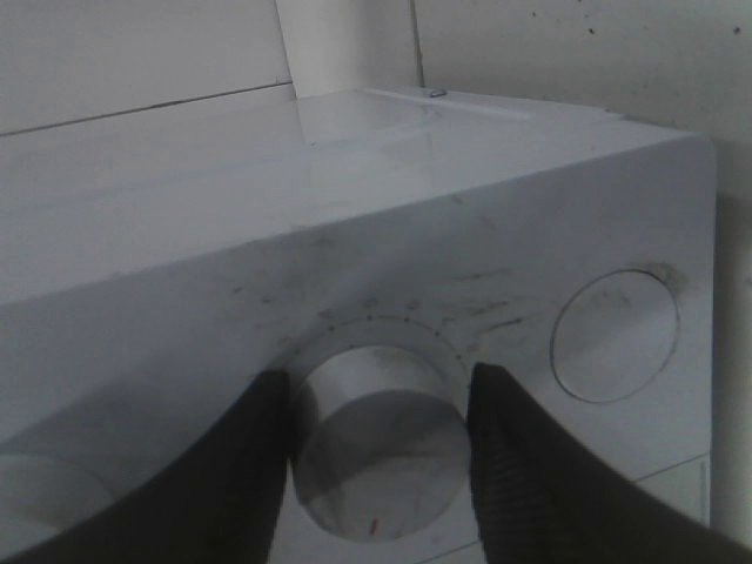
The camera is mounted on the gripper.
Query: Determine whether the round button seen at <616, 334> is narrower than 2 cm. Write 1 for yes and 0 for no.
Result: 0
